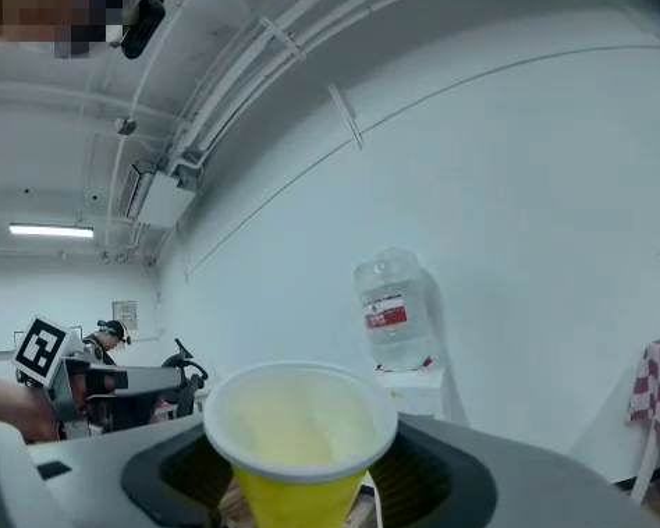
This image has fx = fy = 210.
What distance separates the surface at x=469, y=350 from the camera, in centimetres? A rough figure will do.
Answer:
About 74cm
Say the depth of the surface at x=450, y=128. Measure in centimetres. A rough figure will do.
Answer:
About 90cm
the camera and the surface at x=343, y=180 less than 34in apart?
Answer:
Nope
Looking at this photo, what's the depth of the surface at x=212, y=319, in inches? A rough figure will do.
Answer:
About 72in
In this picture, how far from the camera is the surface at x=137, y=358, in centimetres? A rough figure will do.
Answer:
About 241cm
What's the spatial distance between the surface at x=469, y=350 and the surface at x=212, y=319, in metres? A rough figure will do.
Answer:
About 2.07m
